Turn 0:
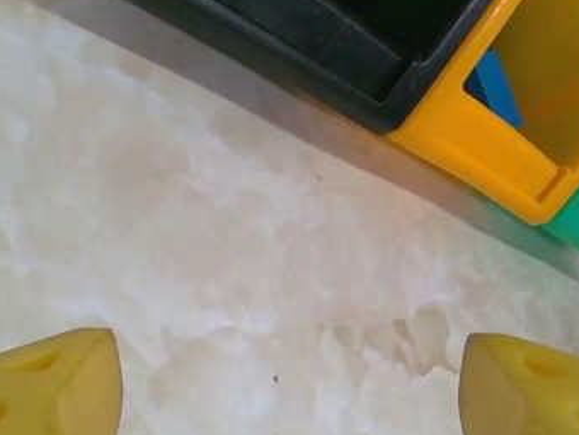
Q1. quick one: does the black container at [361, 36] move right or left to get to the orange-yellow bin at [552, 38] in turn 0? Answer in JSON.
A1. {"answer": "right"}

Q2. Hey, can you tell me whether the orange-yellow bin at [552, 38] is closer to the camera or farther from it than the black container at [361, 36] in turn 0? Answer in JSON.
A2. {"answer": "farther"}

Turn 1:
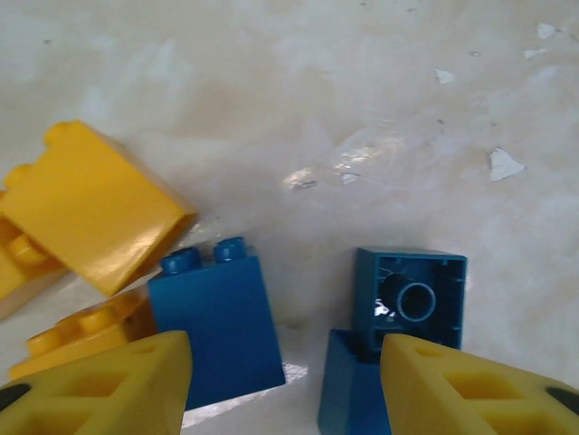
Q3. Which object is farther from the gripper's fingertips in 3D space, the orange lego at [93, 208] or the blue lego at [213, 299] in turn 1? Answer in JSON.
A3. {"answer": "orange lego"}

